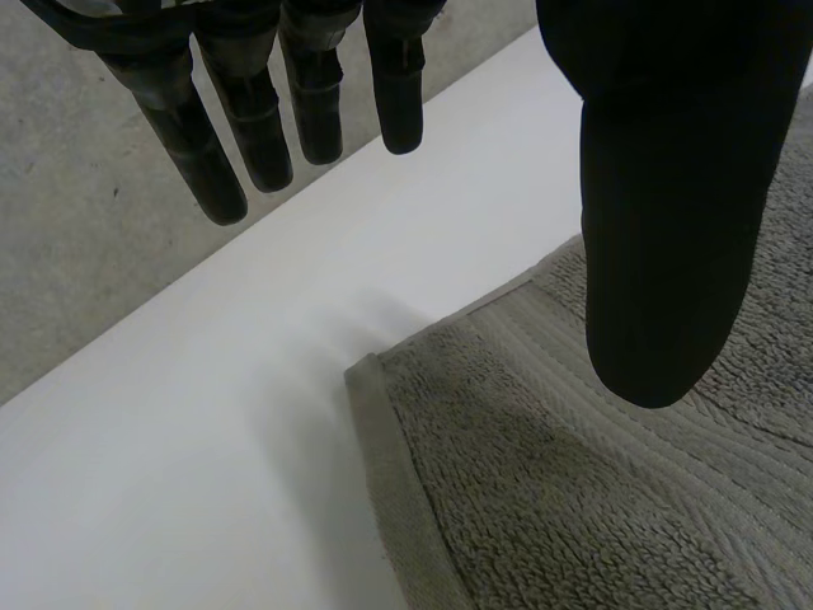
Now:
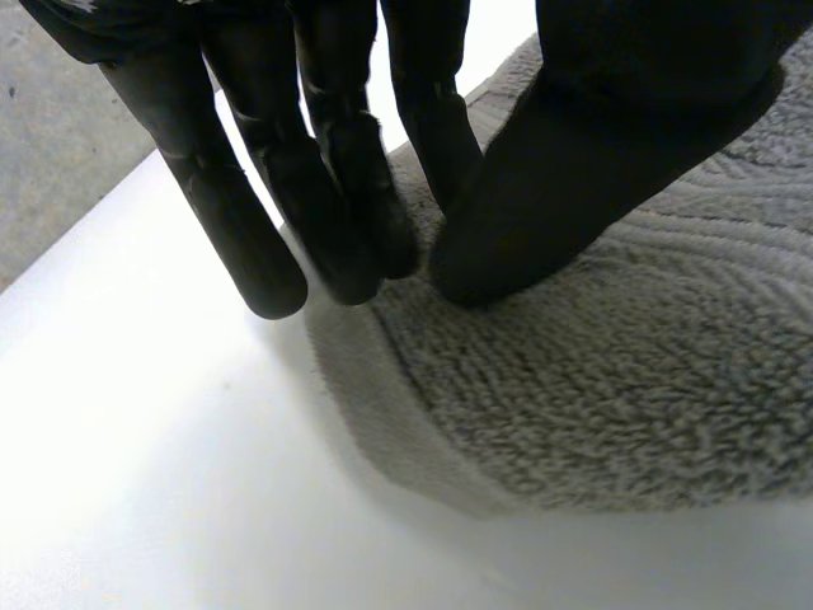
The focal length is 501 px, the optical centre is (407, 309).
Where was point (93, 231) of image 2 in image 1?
[159, 318]
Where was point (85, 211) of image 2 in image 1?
[152, 295]
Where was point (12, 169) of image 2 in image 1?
[100, 255]
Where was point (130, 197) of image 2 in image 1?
[196, 291]
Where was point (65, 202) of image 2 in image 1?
[137, 285]
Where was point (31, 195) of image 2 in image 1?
[110, 277]
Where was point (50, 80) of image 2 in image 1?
[148, 185]
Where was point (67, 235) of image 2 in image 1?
[133, 315]
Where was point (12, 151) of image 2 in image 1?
[103, 240]
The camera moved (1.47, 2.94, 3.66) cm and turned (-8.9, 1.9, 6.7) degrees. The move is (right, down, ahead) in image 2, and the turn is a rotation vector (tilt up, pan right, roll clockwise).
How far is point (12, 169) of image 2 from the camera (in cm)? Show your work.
Match in image 1: (100, 255)
Lens distortion: small
Corrected for the turn = (100, 255) rotated by (8.9, -1.9, -6.7) degrees = (60, 212)
Parallax in x = 60 - 12 = 48 px
Pixels from centre = 60 - 407 = -347 px
Depth = (focal length · move right - pixels from centre · move ahead) / parallax = (501 · 1.47 - (-347) · 3.66) / 48 = (736.47 - (-1270.02)) / 48 = 2006.49 / 48 = 41.8 cm
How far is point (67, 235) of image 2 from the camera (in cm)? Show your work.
Match in image 1: (133, 315)
Lens distortion: small
Corrected for the turn = (133, 315) rotated by (8.9, -1.9, -6.7) degrees = (108, 270)
Parallax in x = 108 - 67 = 41 px
Pixels from centre = 108 - 407 = -299 px
Depth = (focal length · move right - pixels from centre · move ahead) / parallax = (501 · 1.47 - (-299) · 3.66) / 41 = (736.47 - (-1094.34)) / 41 = 1830.81 / 41 = 44.7 cm
